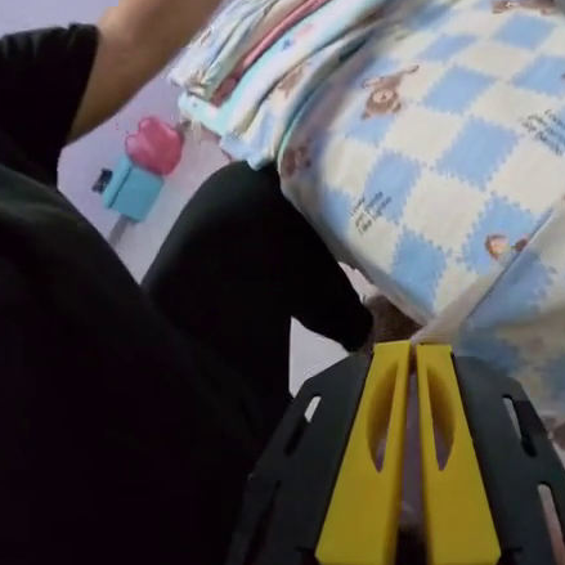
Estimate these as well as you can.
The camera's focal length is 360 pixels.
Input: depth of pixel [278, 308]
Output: about 46.7 cm
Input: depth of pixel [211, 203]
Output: about 48.8 cm
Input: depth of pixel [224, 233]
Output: about 45.8 cm
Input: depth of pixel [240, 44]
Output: about 65.0 cm
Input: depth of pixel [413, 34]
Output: about 41.1 cm
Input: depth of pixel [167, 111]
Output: about 241.8 cm
